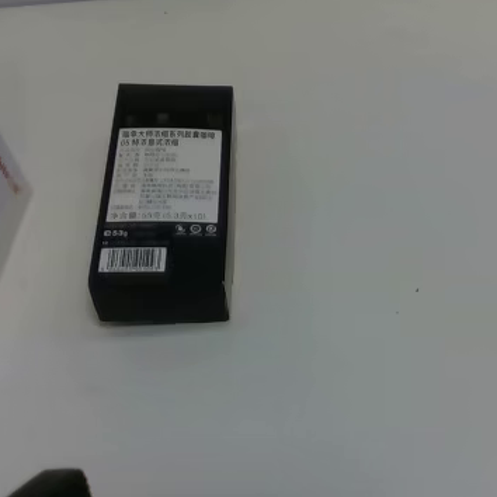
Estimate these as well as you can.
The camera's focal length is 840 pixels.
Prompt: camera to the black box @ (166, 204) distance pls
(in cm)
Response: 45.4

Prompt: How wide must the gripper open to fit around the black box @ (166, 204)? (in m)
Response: 0.068

